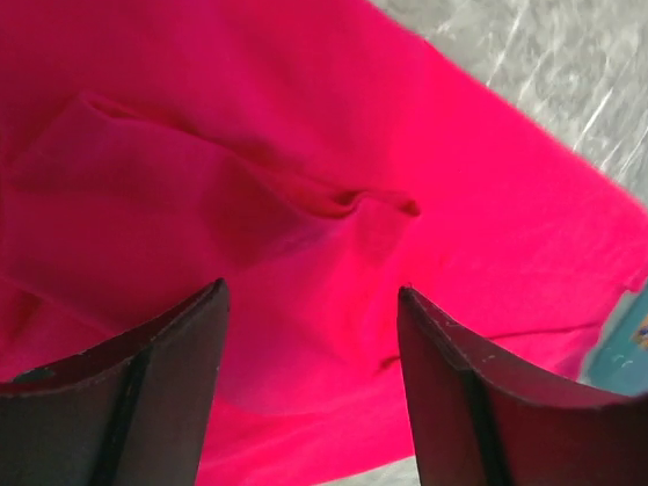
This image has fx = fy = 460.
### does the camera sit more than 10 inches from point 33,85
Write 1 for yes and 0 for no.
0

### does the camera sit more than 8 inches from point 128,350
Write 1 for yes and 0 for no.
0

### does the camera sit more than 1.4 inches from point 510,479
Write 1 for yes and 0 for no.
1

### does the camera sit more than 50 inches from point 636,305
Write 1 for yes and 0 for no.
0

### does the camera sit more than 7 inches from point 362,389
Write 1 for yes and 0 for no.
1

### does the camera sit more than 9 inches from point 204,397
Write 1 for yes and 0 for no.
0

